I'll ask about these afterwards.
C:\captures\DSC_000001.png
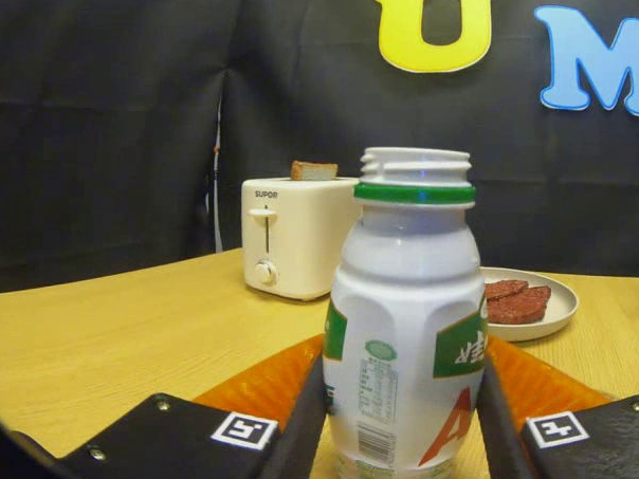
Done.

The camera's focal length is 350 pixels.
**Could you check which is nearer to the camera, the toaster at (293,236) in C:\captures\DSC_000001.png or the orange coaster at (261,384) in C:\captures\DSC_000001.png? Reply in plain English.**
The orange coaster is closest.

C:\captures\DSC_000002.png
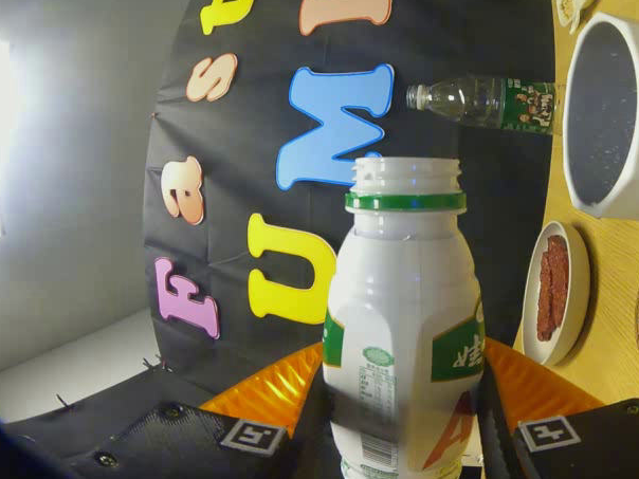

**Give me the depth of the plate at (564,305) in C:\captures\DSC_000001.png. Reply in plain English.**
Maybe 0.315 metres.

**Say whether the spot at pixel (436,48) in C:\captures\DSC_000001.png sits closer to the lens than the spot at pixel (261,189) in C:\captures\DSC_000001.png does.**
no

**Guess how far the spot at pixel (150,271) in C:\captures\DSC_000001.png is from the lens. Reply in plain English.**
The camera is 0.510 metres from the spot at pixel (150,271) in C:\captures\DSC_000001.png.

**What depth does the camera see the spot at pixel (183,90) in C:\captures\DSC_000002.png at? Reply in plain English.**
Roughly 1.025 metres from the viewpoint.

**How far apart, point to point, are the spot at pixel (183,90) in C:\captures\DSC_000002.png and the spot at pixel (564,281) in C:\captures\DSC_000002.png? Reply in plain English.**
Around 1.210 metres.

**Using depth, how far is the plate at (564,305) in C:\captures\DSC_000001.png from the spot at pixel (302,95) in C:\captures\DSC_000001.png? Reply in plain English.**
It's about 0.758 metres.

